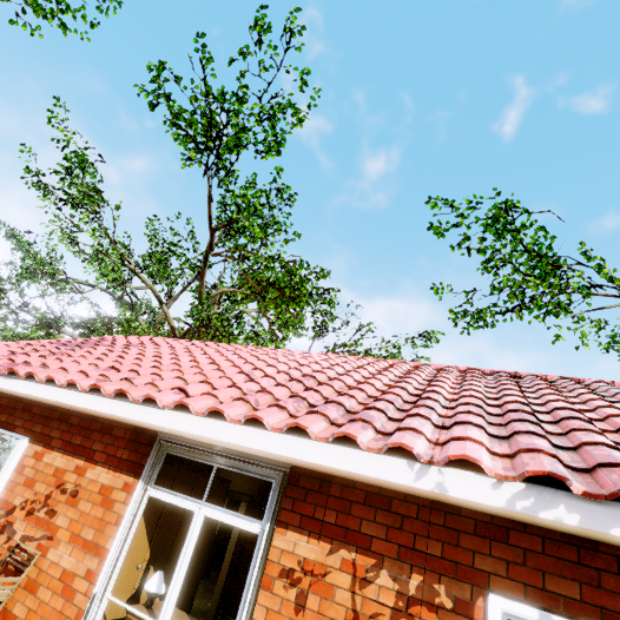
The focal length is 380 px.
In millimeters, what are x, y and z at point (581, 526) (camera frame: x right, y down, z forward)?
(1898, 1529, 2709)

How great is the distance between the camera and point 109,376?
5494mm

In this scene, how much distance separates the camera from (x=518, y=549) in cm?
322

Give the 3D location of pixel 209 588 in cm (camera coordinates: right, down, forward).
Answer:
(-251, 693, 895)

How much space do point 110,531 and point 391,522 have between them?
3.46 meters

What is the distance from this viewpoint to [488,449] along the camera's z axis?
347cm

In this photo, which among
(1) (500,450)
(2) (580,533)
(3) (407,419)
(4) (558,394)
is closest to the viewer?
(2) (580,533)

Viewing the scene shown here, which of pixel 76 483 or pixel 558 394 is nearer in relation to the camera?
pixel 76 483

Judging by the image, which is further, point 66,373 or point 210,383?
point 66,373

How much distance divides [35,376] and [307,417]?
14.4ft

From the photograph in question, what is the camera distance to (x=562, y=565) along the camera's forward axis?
3.09 m

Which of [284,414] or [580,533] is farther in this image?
[284,414]

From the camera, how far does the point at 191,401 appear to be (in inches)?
170

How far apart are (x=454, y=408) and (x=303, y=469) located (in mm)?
2206

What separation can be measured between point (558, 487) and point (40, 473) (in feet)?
21.2

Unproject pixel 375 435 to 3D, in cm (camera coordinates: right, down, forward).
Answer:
(64, 127, 378)

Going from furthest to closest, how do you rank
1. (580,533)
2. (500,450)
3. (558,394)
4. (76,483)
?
(558,394) → (76,483) → (500,450) → (580,533)

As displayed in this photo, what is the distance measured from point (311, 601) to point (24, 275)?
33.0 m

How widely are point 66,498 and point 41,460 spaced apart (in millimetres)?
922

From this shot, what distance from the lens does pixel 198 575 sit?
5.83 metres

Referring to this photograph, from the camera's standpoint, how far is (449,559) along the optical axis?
10.9ft

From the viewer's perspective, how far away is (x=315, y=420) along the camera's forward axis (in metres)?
3.90

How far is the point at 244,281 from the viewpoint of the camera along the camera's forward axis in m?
19.6
